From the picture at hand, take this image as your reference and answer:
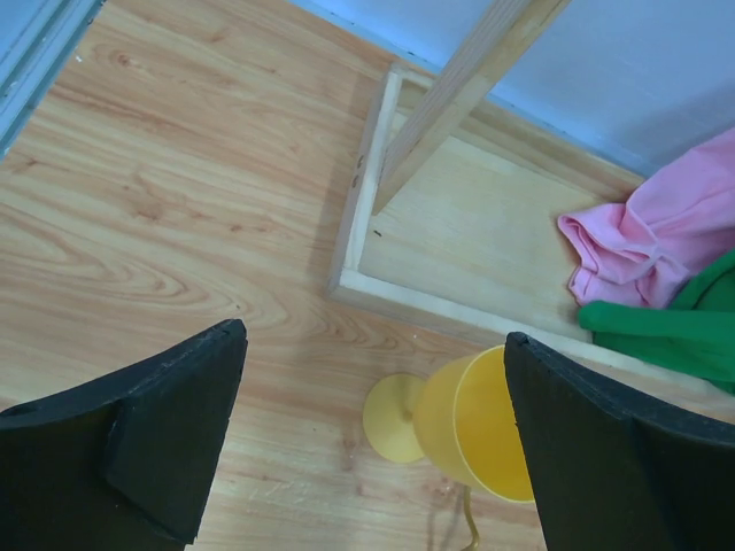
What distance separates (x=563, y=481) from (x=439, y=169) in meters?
0.408

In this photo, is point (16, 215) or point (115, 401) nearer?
point (115, 401)

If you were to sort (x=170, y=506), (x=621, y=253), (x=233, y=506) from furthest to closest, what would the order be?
(x=621, y=253), (x=233, y=506), (x=170, y=506)

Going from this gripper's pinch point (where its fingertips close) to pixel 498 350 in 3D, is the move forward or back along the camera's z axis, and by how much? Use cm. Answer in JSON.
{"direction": "forward", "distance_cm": 9.7}

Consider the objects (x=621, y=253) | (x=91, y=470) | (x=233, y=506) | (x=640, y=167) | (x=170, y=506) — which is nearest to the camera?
(x=91, y=470)

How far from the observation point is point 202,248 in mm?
372

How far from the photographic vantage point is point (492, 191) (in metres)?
0.491

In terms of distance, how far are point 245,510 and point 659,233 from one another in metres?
0.526

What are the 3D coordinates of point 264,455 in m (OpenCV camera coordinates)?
(-0.084, 0.135, 0.344)

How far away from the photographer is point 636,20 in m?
0.441

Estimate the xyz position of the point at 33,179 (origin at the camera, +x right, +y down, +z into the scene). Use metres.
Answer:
(-0.263, -0.077, 0.342)

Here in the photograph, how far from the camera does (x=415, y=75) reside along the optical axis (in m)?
0.438

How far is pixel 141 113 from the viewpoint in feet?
1.267

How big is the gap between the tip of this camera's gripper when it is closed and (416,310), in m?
0.227

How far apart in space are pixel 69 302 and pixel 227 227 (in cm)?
13.0

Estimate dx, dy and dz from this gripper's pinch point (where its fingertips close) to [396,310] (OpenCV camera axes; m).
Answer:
(0.020, 0.008, 0.234)

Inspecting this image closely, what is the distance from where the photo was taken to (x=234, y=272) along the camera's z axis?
375 mm

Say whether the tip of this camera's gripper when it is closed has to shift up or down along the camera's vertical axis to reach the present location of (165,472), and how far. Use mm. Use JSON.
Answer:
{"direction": "down", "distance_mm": 23}

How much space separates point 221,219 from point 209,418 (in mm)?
291

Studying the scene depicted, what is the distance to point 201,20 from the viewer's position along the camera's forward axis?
432mm

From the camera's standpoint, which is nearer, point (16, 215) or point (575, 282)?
point (16, 215)

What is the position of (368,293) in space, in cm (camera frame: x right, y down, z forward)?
(-0.5, 1.1, 35.7)

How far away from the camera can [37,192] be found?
0.340m

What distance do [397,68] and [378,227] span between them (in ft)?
0.519

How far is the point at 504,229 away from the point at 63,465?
465mm

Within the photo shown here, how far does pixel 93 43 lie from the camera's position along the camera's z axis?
1.278 ft

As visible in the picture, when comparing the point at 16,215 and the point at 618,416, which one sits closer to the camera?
the point at 618,416
